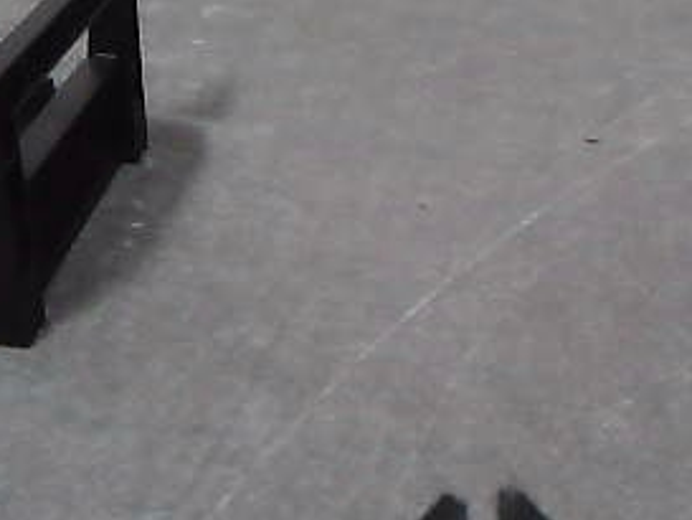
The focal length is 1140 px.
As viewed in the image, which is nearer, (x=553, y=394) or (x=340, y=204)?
(x=553, y=394)

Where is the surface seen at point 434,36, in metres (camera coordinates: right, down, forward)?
(0.041, -0.102, 0.522)

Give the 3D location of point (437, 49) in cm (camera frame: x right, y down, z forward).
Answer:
(4.1, -9.5, 51.1)

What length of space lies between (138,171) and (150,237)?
1.72 inches

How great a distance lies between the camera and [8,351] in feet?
1.074

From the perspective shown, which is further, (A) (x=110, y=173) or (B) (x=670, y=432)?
(A) (x=110, y=173)

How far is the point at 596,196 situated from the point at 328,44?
0.521 ft

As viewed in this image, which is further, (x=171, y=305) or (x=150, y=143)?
(x=150, y=143)

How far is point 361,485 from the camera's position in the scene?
287 mm

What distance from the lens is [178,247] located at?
373 mm

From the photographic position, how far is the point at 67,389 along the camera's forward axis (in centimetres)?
31.5

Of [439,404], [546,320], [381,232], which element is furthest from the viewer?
[381,232]

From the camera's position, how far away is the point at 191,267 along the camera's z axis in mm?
363

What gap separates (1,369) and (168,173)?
0.112m

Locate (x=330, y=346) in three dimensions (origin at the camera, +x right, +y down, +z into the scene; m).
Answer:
(-0.004, 0.025, 0.334)

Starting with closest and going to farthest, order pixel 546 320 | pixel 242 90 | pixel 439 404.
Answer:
1. pixel 439 404
2. pixel 546 320
3. pixel 242 90

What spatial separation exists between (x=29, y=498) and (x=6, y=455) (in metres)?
0.017

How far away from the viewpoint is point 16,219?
313mm

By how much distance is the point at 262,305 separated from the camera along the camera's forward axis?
348 mm

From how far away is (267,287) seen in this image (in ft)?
1.167

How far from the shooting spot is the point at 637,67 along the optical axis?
0.507 meters

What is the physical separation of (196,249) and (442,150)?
0.111 m

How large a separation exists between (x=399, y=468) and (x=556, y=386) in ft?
0.187
